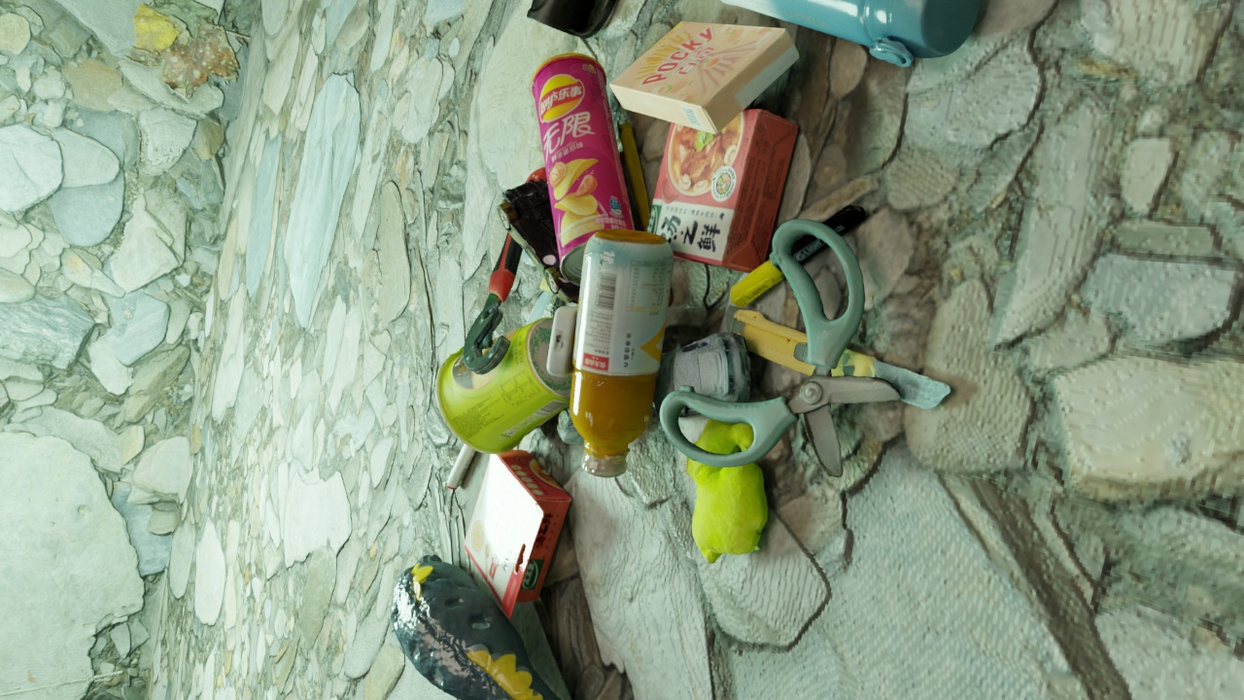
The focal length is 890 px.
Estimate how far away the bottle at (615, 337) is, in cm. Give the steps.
Edges: (632, 229), (605, 477)
True span across the line of sight ≈ 19.1 cm
Span in the image = √((632 − 605)² + (477 − 229)²) = 249 px
Distance = focal length × true span ÷ span in the image = 890 × 19.1 ÷ 249 = 68.3 cm
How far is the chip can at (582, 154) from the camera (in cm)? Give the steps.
Edges: (545, 60), (579, 282)
True span across the line of sight ≈ 19.8 cm
Span in the image = √((579 − 545)² + (282 − 60)²) = 225 px
Distance = focal length × true span ÷ span in the image = 890 × 19.8 ÷ 225 = 78.3 cm
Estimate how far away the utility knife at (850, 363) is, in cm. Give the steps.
Edges: (734, 318), (945, 398)
True span across the line of sight ≈ 15.0 cm
Span in the image = √((945 − 734)² + (398 − 318)²) = 226 px
Distance = focal length × true span ÷ span in the image = 890 × 15.0 ÷ 226 = 59.1 cm
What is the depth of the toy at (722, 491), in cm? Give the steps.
Edges: (720, 421), (731, 554)
True span across the line of sight ≈ 9.6 cm
Span in the image = √((731 − 720)² + (554 − 421)²) = 133 px
Distance = focal length × true span ÷ span in the image = 890 × 9.6 ÷ 133 = 64.2 cm
